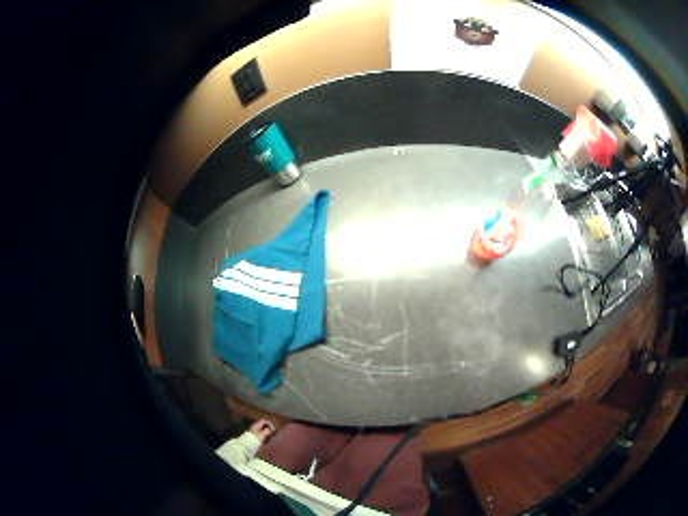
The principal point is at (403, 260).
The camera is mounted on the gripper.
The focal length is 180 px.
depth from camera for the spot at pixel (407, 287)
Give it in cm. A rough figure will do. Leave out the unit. 31
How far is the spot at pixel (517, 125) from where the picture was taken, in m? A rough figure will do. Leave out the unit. 0.35
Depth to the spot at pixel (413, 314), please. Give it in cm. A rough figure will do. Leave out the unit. 29
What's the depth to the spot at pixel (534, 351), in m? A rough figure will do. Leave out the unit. 0.25
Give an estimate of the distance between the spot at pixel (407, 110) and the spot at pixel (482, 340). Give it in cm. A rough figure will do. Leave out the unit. 54
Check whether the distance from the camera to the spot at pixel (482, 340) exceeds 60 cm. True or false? false
